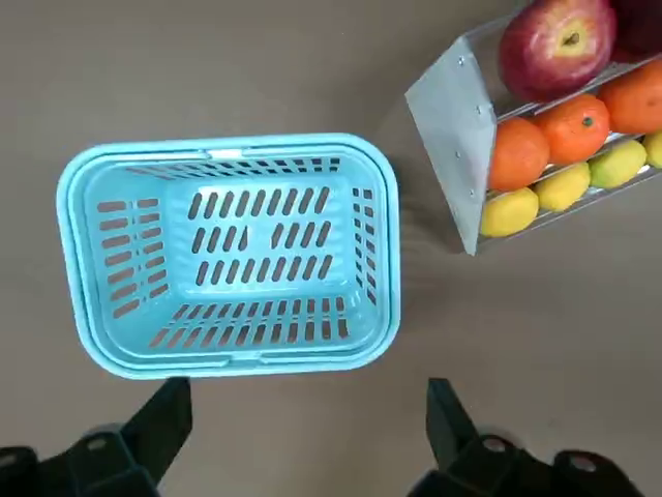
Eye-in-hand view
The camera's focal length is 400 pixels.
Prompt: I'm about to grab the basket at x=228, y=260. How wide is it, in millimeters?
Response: approximately 322 millimeters

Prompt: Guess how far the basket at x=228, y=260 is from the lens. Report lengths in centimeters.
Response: approximately 56.8 centimeters

